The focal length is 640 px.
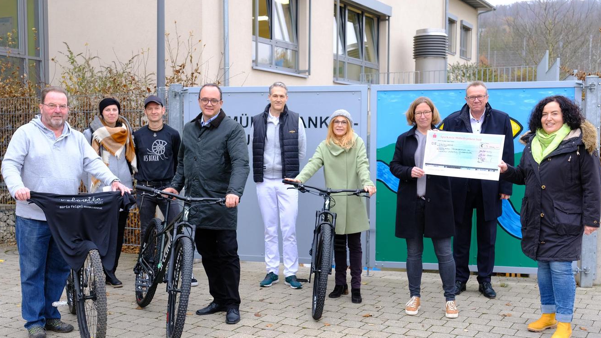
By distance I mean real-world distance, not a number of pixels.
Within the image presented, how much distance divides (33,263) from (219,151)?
1.70 metres

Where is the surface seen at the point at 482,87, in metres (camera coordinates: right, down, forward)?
(1.71, -0.77, 5.99)

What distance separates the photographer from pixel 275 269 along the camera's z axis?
22.7ft

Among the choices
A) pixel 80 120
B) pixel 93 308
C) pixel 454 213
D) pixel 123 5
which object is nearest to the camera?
pixel 93 308

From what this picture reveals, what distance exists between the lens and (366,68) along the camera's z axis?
18894 millimetres

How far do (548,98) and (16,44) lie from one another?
11.0 meters

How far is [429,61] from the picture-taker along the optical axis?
66.6 ft

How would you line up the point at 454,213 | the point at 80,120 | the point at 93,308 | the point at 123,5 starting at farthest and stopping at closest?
the point at 123,5 > the point at 80,120 > the point at 454,213 > the point at 93,308

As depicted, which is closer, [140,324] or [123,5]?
[140,324]

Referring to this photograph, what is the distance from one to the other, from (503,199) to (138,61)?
26.1 ft

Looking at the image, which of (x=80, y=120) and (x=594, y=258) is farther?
(x=80, y=120)

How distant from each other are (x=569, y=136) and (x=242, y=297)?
340 cm

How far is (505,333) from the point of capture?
5106mm

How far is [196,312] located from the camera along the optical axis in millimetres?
5743

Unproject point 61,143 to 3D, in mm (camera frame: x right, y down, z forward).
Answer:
(-1855, -194, 4959)

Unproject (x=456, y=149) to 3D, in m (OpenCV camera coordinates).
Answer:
(1.36, -0.17, 5.58)

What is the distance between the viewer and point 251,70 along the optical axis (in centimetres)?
1303

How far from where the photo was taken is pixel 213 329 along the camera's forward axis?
17.2 feet

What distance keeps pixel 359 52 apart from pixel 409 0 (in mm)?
3646

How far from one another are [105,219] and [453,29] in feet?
76.1

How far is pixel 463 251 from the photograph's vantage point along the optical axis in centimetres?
636

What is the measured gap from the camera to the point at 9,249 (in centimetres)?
901

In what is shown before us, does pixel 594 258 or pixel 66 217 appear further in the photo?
pixel 594 258
